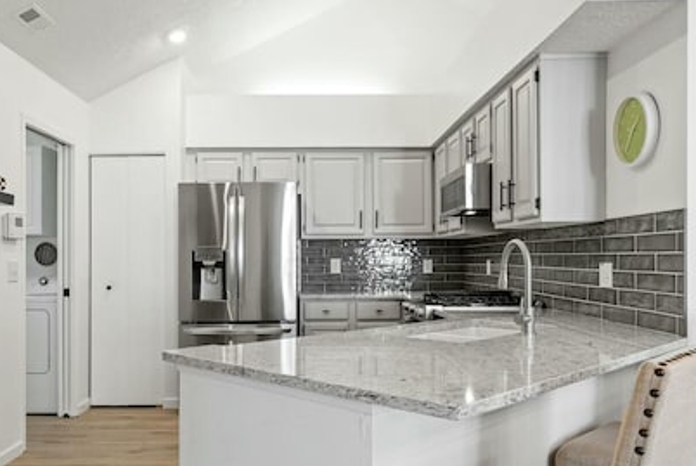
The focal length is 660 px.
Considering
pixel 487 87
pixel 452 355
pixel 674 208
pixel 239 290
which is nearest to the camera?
pixel 452 355

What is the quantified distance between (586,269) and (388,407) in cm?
222

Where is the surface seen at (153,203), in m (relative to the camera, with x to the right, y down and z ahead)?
(-1.53, -0.23, 5.13)

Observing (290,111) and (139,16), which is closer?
(139,16)

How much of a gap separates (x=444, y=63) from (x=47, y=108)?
3.20m

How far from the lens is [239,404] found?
1.62 m

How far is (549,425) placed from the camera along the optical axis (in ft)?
6.57

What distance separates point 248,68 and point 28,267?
2466mm

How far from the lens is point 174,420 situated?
468 centimetres

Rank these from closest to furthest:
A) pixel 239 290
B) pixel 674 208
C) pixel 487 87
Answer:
pixel 674 208
pixel 487 87
pixel 239 290

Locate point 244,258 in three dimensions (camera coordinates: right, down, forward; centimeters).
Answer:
(-75, 19, 477)

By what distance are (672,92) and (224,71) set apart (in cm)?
402

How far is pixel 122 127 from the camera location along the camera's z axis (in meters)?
5.13

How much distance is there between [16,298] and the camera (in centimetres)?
385

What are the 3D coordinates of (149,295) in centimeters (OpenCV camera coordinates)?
(-156, 49, 510)

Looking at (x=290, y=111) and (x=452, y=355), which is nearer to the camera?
(x=452, y=355)

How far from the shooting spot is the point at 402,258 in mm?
5768

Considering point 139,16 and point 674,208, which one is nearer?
point 674,208

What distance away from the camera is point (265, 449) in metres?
1.54

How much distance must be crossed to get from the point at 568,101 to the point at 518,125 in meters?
0.27

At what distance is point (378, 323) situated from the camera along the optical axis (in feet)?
16.9

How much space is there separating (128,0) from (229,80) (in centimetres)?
184

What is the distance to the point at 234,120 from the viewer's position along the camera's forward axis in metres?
5.34
